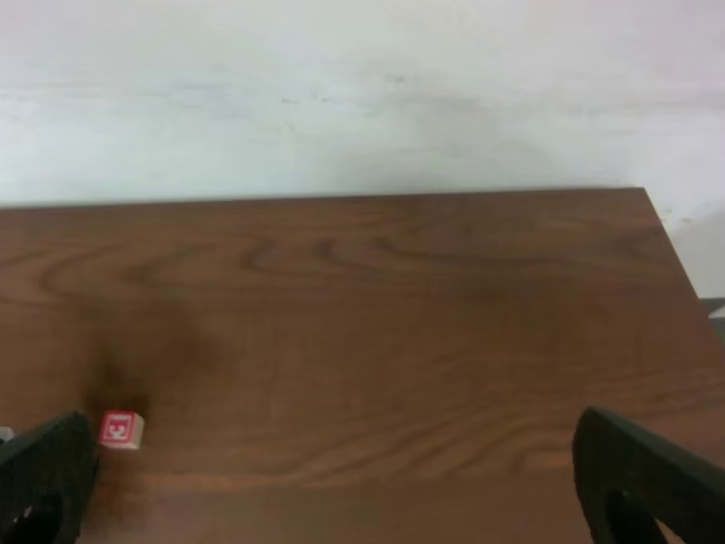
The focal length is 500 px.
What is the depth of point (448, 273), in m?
0.609
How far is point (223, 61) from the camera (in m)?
0.517
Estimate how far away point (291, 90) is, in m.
0.549
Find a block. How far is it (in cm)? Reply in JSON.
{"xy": [122, 427], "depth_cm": 47.5}
